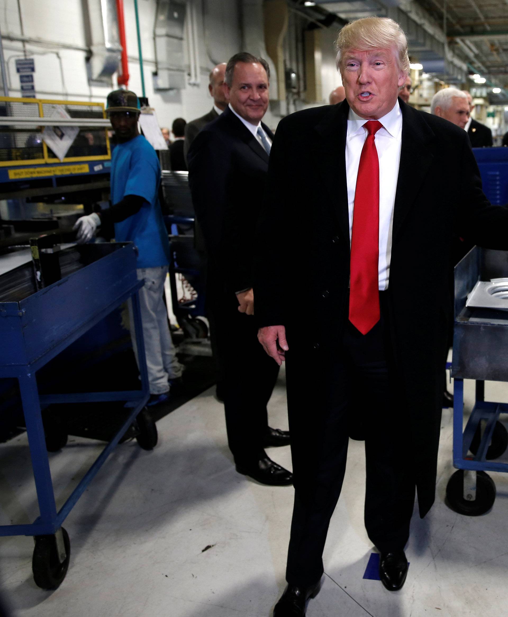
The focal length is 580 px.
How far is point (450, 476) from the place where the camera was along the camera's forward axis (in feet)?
6.91

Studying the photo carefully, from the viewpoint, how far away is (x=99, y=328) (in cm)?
321

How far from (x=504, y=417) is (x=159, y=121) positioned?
553cm

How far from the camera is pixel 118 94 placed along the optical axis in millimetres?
2580

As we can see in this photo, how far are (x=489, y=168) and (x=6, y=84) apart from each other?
12.8 feet

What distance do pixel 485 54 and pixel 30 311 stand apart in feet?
63.4

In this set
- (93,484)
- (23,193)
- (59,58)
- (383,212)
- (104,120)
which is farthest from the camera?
(59,58)

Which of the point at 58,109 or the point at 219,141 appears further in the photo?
the point at 58,109

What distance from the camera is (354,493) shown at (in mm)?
2074

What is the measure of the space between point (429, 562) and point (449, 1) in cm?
1181

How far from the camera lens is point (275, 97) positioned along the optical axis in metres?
8.73

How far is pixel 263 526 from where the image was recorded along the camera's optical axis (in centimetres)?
191

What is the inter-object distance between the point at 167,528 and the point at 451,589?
91cm

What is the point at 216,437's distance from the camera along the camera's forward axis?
2562 millimetres

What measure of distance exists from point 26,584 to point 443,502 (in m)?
1.37

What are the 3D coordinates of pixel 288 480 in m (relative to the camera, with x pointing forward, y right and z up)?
(2.13, 0.13, -0.63)

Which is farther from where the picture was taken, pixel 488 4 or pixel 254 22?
pixel 488 4

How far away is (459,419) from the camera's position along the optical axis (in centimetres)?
173

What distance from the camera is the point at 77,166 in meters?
3.16

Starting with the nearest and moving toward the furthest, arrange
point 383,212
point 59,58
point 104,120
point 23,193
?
point 383,212 < point 23,193 < point 104,120 < point 59,58

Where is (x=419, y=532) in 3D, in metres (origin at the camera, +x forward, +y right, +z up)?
(1.85, 0.53, -0.72)

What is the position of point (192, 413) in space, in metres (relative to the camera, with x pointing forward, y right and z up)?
(2.82, -0.30, -0.51)

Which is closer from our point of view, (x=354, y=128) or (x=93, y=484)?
(x=354, y=128)
